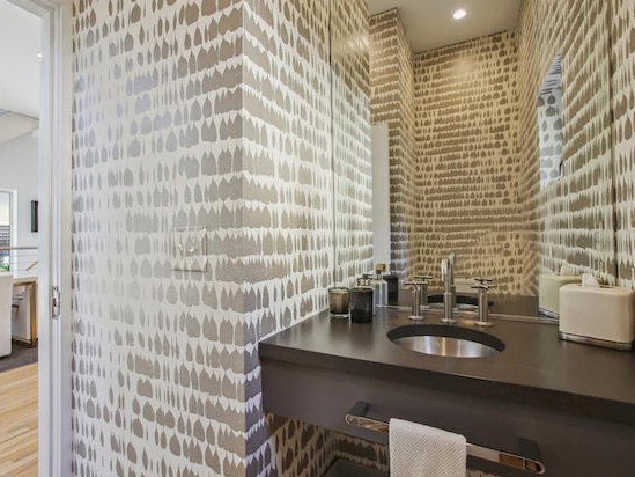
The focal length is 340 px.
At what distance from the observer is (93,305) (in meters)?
1.24

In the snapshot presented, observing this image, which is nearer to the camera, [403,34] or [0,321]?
[403,34]

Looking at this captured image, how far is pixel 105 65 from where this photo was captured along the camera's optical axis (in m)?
1.21

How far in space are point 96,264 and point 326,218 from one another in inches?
36.1

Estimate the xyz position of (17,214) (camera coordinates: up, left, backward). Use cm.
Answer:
(44, 556, -593)

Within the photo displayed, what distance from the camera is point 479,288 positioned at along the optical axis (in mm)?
1303

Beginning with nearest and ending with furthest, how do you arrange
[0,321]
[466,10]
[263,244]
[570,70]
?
[263,244] < [570,70] < [466,10] < [0,321]

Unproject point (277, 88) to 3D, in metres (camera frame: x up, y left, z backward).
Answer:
(0.49, 0.13, -1.09)

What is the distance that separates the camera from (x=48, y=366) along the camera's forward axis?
126 centimetres

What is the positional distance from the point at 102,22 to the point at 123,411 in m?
1.44

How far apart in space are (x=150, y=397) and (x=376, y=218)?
119 cm

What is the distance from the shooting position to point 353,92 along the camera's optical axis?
1.60 meters

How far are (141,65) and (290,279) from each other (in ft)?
2.96

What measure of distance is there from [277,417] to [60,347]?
0.88m

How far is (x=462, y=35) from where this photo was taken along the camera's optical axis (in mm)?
1494

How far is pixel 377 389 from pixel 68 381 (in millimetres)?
1215

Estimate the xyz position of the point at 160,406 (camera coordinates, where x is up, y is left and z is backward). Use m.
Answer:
(-0.56, 0.53, -1.10)

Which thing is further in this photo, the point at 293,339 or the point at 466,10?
the point at 466,10

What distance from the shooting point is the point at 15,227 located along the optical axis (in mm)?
5918

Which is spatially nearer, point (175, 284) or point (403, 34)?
point (175, 284)

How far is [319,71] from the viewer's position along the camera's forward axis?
4.45 feet

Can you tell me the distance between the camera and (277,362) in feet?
3.29

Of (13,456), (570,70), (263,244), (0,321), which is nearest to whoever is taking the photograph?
(263,244)
